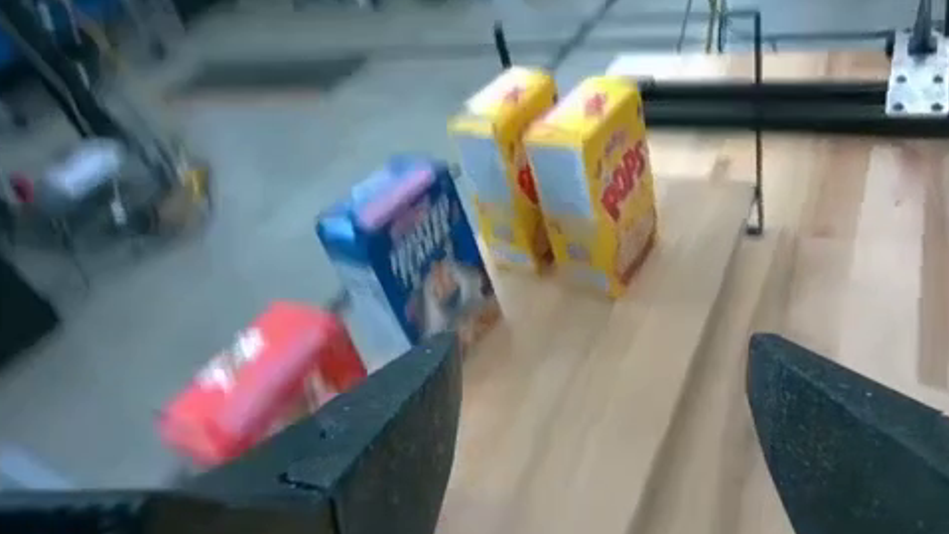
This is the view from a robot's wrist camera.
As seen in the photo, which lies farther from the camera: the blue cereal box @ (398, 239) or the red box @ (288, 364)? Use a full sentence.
Comparing how far the blue cereal box @ (398, 239) and the red box @ (288, 364) are from the camera, the farther is the blue cereal box.
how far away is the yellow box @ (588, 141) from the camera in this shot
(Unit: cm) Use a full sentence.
Looking through the camera, the yellow box @ (588, 141) is about 35.9 cm away.
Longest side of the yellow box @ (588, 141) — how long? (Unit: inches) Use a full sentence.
The longest side of the yellow box @ (588, 141) is approximately 5.3 in.
